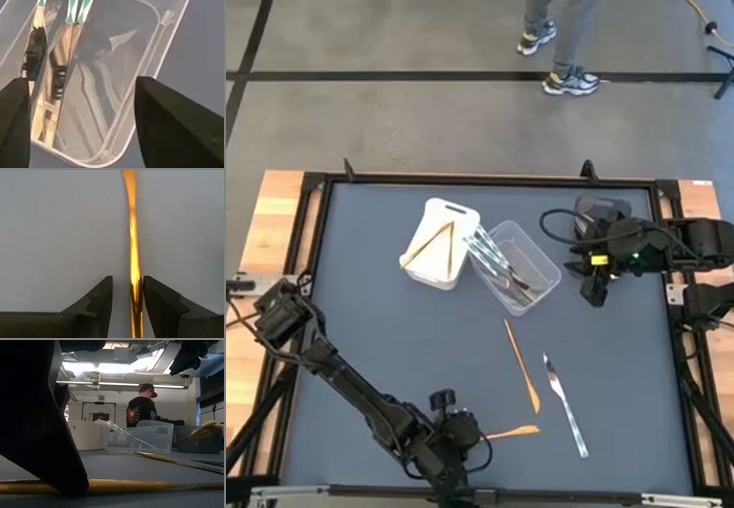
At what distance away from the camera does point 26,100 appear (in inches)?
3.66

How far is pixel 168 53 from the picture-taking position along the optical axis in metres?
0.38

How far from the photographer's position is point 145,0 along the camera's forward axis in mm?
385

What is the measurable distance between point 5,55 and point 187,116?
29.0 centimetres

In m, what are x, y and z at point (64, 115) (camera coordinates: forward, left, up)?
(0.339, 0.043, -0.028)

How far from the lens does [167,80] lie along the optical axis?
36.3 cm

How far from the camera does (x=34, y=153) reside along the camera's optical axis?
12.78 inches

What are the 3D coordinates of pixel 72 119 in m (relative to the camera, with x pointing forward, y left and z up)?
(0.338, 0.036, -0.031)

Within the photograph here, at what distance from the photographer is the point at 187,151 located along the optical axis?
0.08 metres

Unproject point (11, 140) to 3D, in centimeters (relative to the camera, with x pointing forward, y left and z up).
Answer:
(7.6, 2.1, -1.2)

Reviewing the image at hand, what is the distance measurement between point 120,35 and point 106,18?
0.91 inches

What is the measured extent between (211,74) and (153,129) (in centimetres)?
28.9

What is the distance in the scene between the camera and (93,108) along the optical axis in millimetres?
345

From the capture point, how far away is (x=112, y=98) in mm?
350

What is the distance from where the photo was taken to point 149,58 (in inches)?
14.42

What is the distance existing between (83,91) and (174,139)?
0.27 metres
